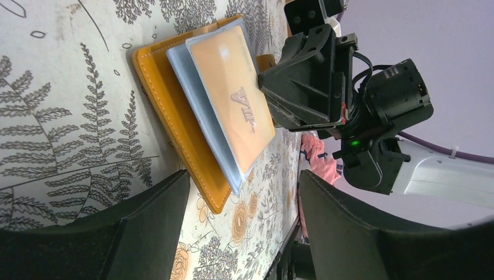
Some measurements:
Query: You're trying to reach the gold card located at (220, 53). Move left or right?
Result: left
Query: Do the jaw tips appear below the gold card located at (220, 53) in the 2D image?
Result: yes
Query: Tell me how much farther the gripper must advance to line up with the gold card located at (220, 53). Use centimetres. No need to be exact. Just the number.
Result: 5
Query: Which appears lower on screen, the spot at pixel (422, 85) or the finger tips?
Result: the finger tips
